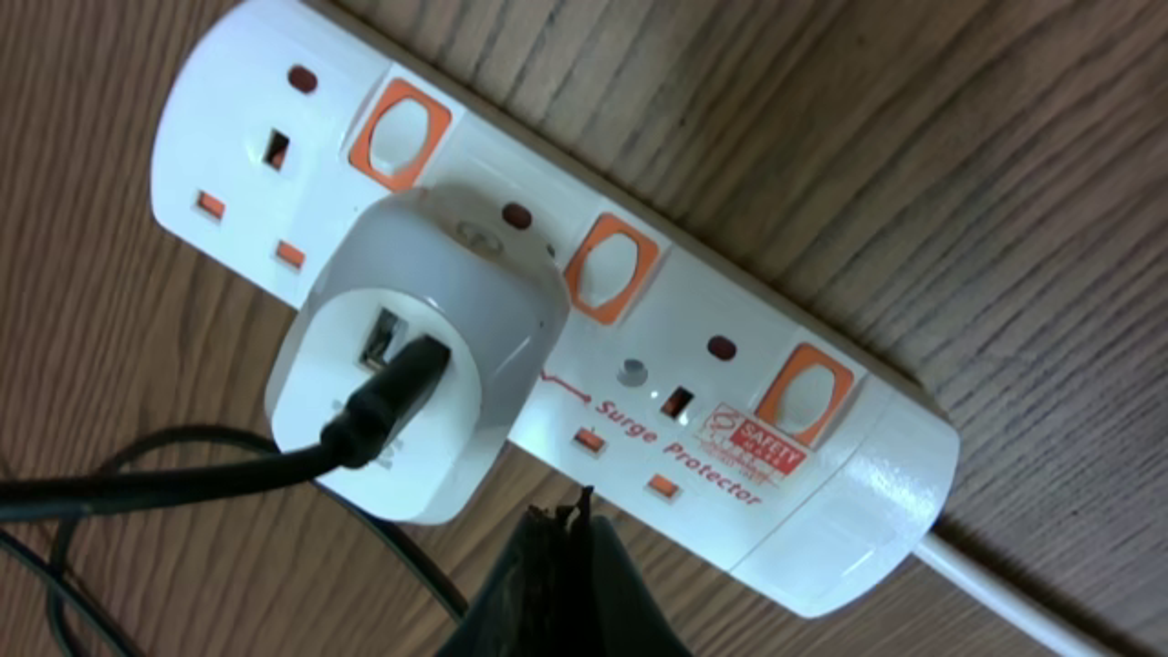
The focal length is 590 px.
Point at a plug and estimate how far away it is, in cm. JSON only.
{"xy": [435, 280], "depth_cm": 10.1}
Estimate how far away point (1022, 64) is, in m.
0.12
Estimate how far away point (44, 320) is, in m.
0.20
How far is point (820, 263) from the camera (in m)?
0.15
